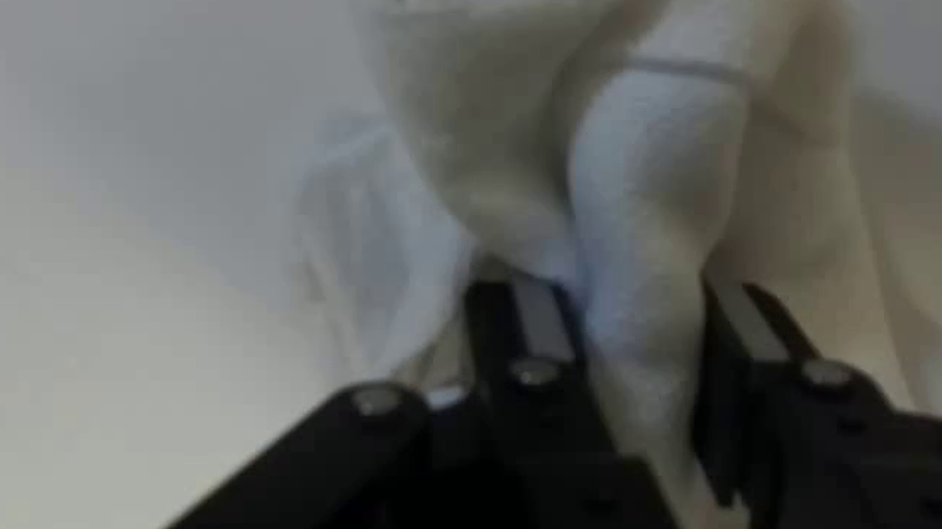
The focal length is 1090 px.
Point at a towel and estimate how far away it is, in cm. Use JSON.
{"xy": [604, 37], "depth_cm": 15.5}
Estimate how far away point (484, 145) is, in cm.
16.0
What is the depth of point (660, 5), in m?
0.153
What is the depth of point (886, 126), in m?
0.179
